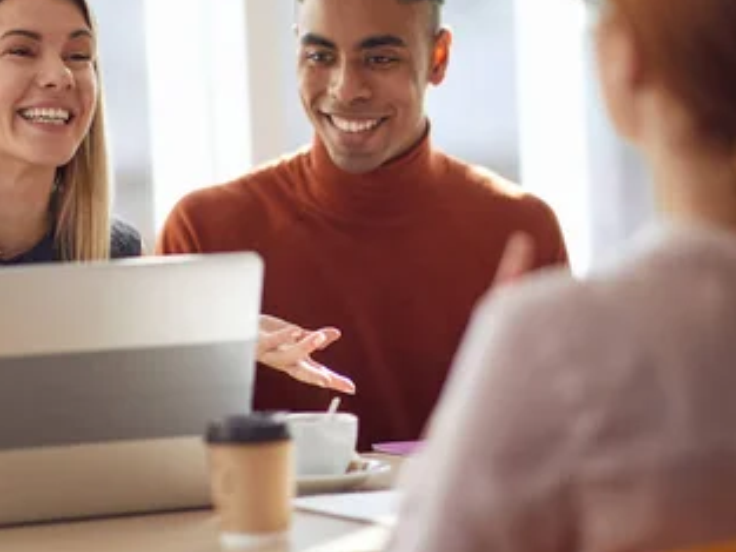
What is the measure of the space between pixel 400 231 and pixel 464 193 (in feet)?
0.46

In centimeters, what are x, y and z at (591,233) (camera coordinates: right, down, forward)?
(55, -10, 495)

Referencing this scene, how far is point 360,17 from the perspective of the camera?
10.4 ft

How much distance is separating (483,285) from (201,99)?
160 cm

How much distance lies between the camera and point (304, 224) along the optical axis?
10.1 ft

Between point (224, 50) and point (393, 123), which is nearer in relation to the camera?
point (393, 123)

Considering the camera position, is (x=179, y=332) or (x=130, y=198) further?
(x=130, y=198)

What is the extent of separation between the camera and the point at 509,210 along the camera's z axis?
318cm

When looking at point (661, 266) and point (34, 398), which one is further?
point (34, 398)

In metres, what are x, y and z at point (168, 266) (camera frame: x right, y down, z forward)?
(-0.18, -0.01, 1.79)

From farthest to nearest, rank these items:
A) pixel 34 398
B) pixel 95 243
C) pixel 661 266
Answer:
1. pixel 95 243
2. pixel 34 398
3. pixel 661 266

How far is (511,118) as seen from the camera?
496 centimetres

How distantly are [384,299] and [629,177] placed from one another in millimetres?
2023

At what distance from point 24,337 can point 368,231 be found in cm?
138

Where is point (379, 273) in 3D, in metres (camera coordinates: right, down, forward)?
(0.02, 0.00, 3.07)

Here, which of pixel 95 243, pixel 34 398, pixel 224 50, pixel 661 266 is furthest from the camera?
pixel 224 50

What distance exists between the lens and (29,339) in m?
1.76

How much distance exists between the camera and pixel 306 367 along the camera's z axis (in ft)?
7.85

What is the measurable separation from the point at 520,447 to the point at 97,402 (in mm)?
706

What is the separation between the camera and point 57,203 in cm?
277

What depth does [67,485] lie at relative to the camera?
1.83 meters

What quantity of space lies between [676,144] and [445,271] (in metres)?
1.83

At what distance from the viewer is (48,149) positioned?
8.87ft
